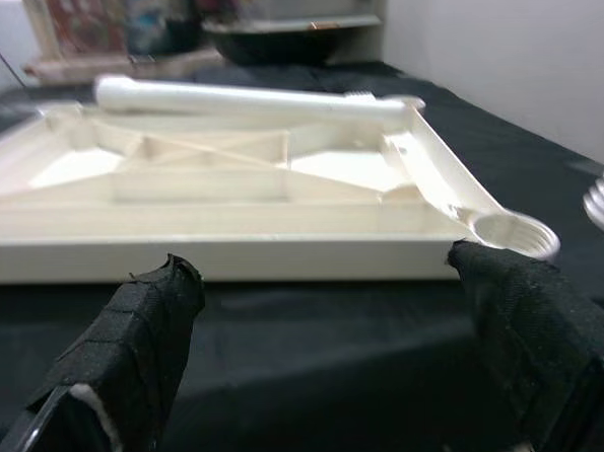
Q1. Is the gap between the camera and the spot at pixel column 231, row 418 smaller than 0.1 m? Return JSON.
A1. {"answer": false}

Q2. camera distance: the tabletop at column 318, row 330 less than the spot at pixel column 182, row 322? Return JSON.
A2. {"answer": false}

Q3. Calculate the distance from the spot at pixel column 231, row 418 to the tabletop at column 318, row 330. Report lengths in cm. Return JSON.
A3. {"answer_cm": 6.1}

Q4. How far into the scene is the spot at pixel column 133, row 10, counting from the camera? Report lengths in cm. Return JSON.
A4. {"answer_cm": 91.5}

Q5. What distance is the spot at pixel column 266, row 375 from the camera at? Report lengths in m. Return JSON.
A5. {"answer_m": 0.201}

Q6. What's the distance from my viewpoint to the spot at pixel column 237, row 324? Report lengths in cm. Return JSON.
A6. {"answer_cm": 22.3}

